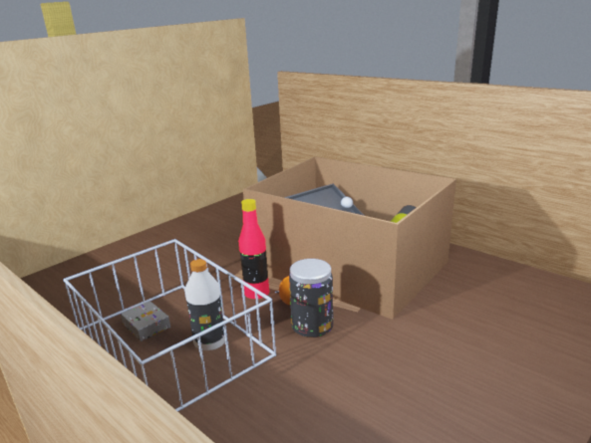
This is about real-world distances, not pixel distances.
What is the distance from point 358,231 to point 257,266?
0.245 m

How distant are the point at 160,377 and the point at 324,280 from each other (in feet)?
1.179

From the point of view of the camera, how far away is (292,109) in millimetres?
1839

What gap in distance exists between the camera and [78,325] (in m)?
1.055

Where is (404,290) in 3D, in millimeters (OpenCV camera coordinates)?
(231, 148, 1074)

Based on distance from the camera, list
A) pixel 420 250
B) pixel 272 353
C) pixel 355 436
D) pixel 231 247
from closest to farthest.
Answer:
pixel 355 436 → pixel 272 353 → pixel 420 250 → pixel 231 247

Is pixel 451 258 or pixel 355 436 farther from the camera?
pixel 451 258

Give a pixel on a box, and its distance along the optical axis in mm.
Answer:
[145, 321], 1036 mm

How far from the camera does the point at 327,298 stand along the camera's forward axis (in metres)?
0.981

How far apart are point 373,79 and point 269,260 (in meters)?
0.702

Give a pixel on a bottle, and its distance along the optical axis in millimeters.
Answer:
(204, 307), 944 millimeters

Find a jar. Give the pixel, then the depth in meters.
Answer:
[311,298], 0.966 meters

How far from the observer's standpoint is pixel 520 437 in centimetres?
76.5

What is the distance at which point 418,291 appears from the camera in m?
1.146

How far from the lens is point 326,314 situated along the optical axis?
0.993 meters

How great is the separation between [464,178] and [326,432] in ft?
3.059

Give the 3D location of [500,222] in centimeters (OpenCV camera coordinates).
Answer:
(57.7, 0.4, 143.7)

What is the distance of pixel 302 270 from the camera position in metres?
0.981

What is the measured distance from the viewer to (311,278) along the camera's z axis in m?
0.953

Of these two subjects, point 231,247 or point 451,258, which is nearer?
point 451,258
